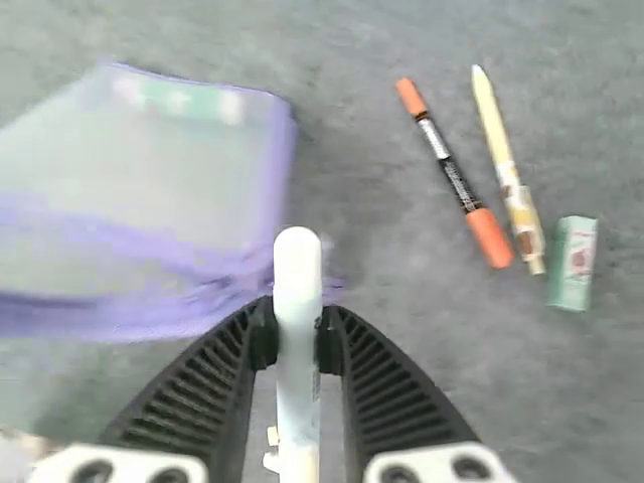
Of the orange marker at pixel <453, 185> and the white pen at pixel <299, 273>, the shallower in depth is the white pen.
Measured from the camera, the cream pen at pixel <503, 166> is 30 centimeters away.
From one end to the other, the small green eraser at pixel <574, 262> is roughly 6 centimeters.
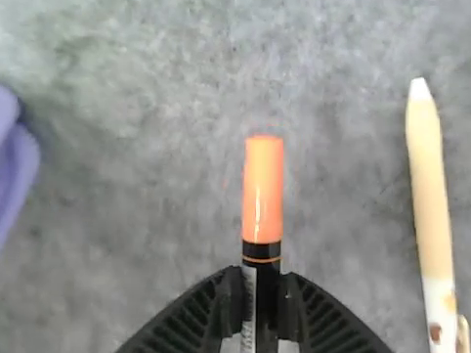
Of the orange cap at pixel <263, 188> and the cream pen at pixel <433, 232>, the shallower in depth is the orange cap.
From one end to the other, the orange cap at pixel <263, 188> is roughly 3 centimeters.
